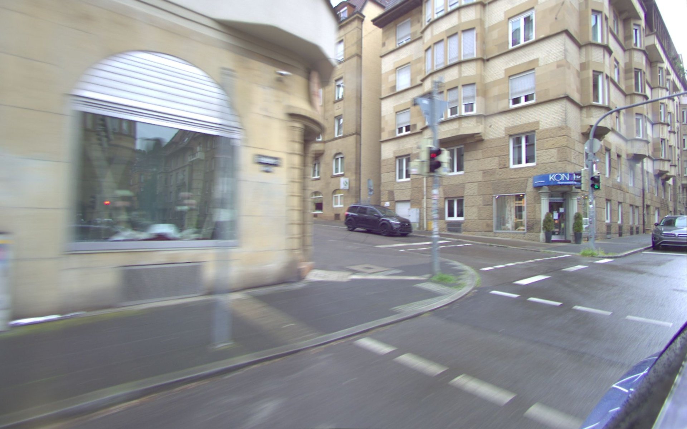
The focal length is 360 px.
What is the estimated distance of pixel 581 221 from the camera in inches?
692

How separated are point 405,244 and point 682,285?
910cm

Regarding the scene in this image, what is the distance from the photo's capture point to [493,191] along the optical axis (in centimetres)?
2040

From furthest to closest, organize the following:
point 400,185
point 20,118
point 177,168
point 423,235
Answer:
point 400,185
point 423,235
point 177,168
point 20,118

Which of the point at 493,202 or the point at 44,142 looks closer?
the point at 44,142

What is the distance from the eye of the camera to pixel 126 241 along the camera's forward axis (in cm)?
522

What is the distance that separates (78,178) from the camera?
5.09 meters

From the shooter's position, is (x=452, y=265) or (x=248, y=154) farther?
(x=452, y=265)

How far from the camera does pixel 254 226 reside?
643 centimetres

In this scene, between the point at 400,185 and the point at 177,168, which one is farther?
the point at 400,185

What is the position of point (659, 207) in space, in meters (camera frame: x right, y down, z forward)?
(28.91, -0.21, 32.03)

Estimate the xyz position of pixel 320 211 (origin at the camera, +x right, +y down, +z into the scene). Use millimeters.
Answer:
(-1706, 122, 33263)

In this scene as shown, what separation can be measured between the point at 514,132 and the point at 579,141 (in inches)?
124

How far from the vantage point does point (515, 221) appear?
1956cm

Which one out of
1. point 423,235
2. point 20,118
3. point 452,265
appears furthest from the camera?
point 423,235

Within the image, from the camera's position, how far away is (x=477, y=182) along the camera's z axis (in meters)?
21.1

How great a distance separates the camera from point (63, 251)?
4.66 meters

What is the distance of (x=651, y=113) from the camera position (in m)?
26.4

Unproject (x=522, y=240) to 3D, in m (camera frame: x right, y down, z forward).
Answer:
(9.30, 1.48, 17.97)

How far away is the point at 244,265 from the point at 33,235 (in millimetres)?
2898

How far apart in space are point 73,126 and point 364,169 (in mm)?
26149

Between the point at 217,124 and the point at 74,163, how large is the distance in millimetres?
2096

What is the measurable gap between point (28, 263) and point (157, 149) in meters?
2.32
